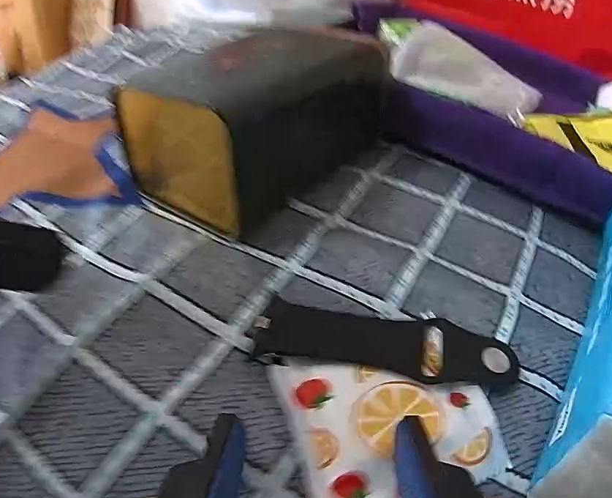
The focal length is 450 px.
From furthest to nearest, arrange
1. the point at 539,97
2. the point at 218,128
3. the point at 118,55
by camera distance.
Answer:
1. the point at 118,55
2. the point at 539,97
3. the point at 218,128

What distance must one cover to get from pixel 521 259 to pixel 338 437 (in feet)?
0.39

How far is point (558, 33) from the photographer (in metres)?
0.33

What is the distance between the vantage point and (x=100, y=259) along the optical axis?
0.18 metres

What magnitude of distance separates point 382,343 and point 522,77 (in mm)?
323

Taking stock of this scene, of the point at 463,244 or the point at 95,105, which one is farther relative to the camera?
the point at 95,105

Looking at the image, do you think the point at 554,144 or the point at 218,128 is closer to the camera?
the point at 218,128

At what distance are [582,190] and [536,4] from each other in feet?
0.79

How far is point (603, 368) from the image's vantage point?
9.1 centimetres

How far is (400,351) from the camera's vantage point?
14.6cm

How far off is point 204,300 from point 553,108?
1.029ft

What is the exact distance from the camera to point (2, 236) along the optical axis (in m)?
0.10

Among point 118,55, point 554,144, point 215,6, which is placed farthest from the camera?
point 215,6

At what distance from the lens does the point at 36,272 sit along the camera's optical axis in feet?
0.37

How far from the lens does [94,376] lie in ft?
0.45

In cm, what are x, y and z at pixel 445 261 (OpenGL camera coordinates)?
(5.9, -0.4, -18.4)

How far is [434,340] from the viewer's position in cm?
15.0

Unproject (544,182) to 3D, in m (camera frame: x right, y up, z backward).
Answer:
(0.121, 0.037, -0.207)

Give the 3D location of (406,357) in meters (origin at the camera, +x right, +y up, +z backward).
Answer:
(0.034, -0.036, -0.145)

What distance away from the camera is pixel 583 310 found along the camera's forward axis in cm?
16.6

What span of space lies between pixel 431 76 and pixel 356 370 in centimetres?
23.9

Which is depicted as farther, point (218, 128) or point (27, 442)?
point (218, 128)
